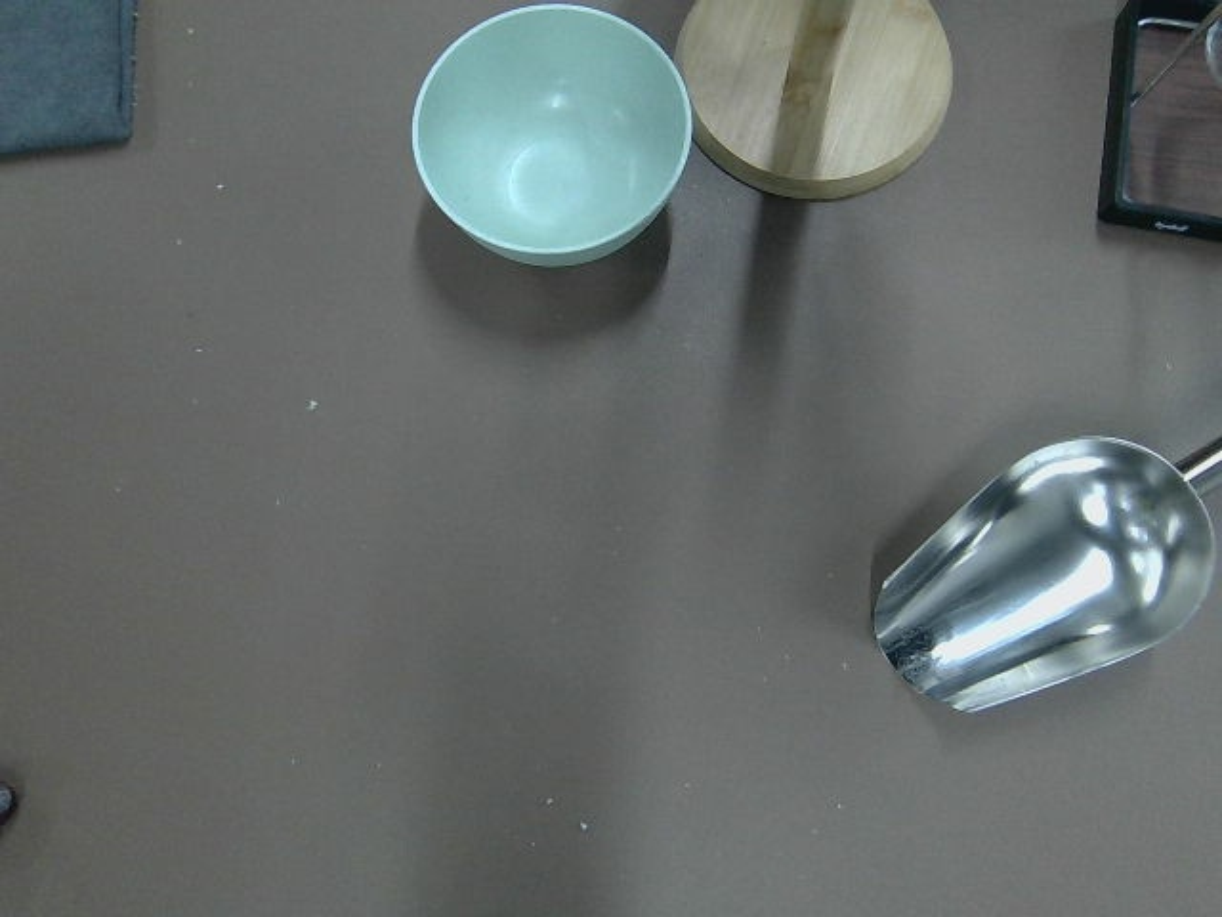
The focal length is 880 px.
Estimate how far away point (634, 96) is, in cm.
45.3
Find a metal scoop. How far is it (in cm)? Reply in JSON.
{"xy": [1051, 575], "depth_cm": 40.4}
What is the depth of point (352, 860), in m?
0.408
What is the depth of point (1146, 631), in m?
0.390
